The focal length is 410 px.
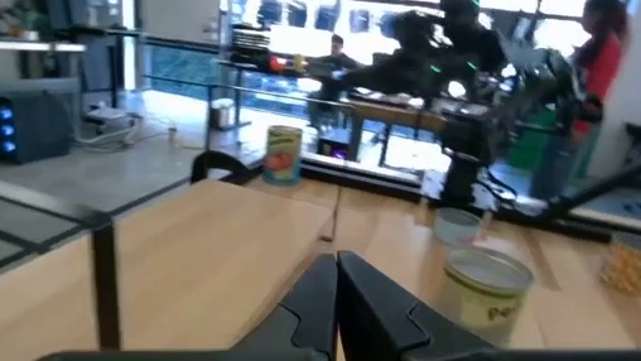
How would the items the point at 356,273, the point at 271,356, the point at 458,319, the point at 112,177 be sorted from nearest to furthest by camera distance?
the point at 271,356 → the point at 356,273 → the point at 458,319 → the point at 112,177

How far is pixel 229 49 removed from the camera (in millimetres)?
4187

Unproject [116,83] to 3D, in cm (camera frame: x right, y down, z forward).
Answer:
(-199.0, -94.2, 390.3)

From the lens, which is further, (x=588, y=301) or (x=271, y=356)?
(x=588, y=301)

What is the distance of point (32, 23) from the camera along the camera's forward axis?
3.10 metres

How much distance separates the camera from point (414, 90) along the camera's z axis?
577mm

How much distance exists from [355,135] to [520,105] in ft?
4.32

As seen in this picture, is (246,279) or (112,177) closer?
(246,279)

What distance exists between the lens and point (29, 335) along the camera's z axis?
25.2 cm

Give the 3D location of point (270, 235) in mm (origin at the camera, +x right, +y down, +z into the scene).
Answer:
(-55, 61, 446)

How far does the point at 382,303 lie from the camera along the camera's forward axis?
74 mm

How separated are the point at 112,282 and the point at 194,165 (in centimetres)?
59.3

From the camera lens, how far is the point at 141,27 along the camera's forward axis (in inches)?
169.92

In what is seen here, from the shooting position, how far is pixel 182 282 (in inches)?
13.21

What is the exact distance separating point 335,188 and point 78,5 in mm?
3910

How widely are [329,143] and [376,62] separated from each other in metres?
1.97

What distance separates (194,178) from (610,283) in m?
0.63

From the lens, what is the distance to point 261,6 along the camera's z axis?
4.01 meters

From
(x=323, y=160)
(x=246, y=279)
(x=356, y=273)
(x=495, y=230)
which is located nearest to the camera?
(x=356, y=273)

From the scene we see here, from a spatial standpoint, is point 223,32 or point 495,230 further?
point 223,32

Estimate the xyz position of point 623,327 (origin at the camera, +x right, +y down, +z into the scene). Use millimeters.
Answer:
(329, 160, 453)

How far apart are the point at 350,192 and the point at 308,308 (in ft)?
2.25

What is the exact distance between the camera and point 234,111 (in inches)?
172.10
